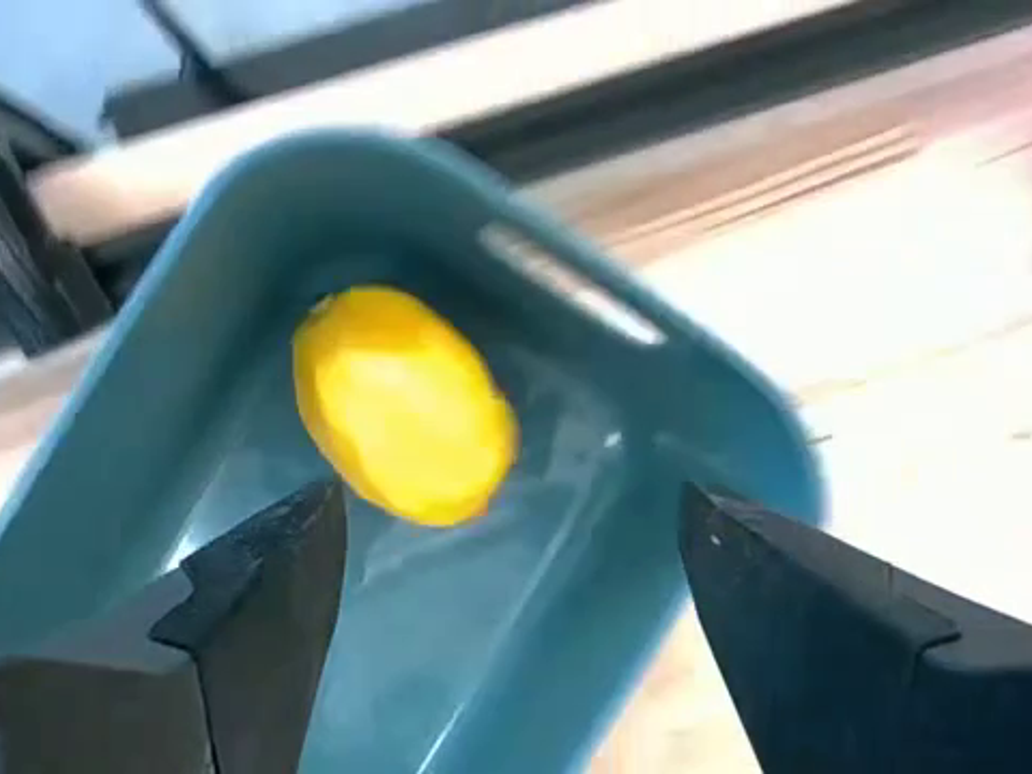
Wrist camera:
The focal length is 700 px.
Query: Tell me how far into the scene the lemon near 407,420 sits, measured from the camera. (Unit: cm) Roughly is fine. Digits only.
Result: 17
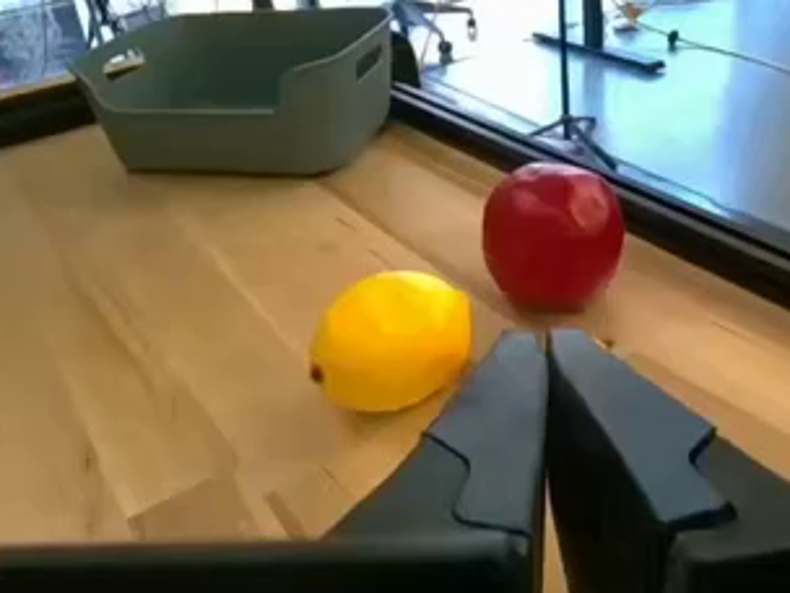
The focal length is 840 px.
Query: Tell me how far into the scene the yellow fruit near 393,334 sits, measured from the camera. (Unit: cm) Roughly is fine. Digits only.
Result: 32
